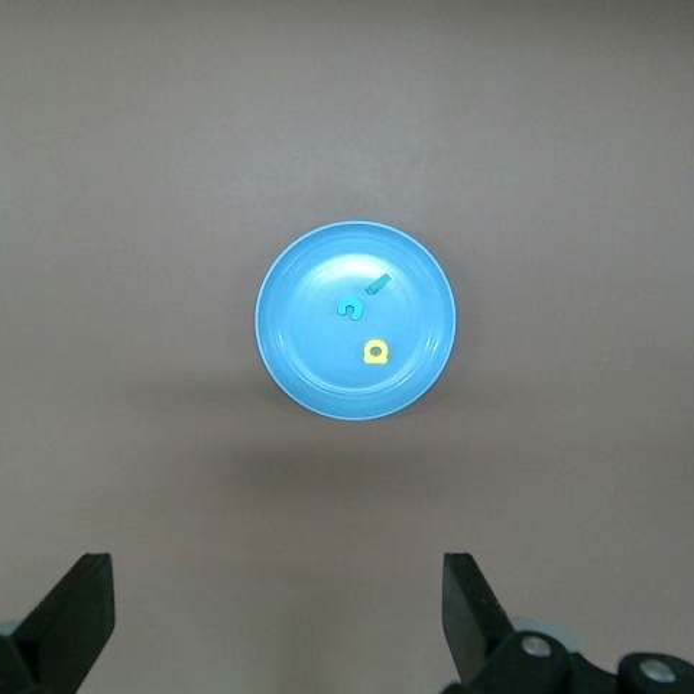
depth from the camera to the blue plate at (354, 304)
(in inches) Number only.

22.3

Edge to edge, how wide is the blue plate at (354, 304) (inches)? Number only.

7.7

